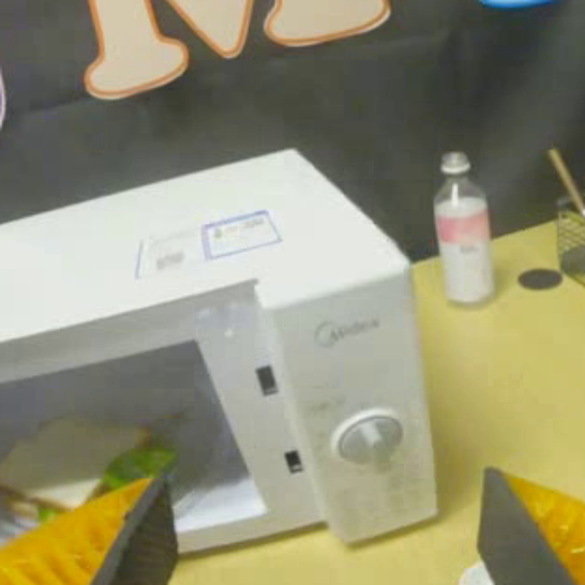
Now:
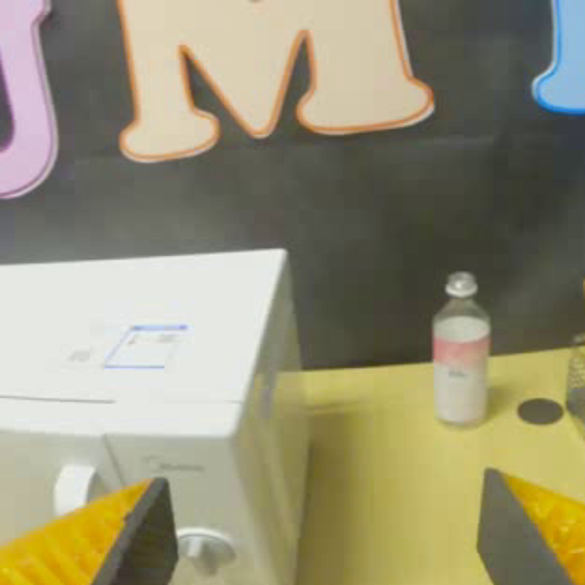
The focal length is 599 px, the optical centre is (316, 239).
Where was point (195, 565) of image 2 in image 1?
[360, 460]
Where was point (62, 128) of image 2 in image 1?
[8, 83]
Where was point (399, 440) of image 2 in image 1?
[429, 328]
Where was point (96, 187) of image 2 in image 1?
[45, 146]
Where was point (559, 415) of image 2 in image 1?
[559, 279]
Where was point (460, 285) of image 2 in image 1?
[454, 163]
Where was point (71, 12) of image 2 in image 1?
out of view
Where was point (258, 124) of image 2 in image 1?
[228, 44]
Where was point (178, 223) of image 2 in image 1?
[151, 159]
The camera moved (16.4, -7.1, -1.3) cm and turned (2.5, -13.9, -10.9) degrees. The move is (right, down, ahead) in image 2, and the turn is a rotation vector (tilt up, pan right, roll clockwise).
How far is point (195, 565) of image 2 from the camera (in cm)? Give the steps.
Same point in image 1: (360, 460)
Lens distortion: too large to triangulate
Depth ≈ 33.0 cm
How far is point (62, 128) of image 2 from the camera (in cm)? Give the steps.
Same point in image 1: (8, 83)
Lens distortion: too large to triangulate
Depth ≈ 68.5 cm
